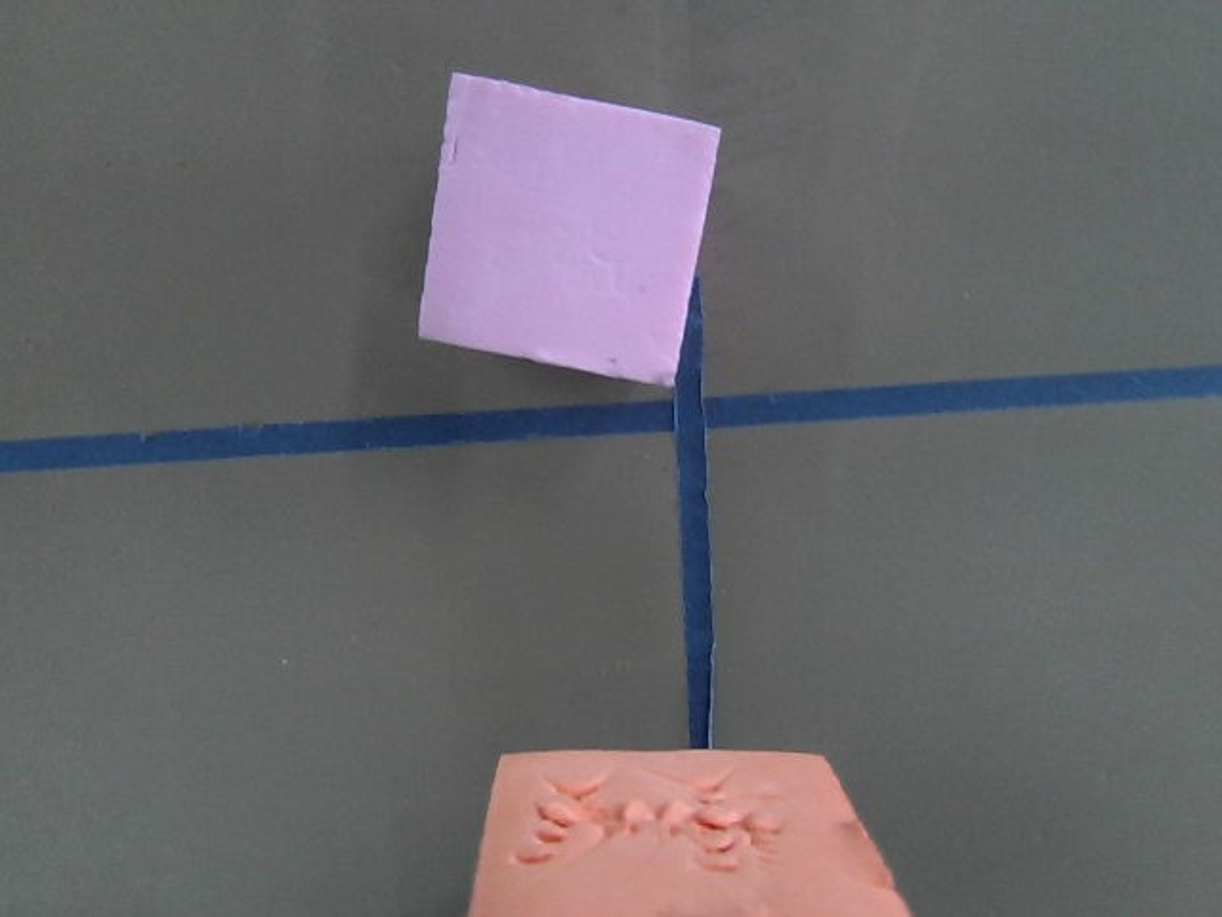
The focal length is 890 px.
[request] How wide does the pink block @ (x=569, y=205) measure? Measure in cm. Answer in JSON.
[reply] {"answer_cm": 6.1}
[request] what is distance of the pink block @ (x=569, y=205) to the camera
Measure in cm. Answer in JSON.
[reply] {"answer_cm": 20.2}
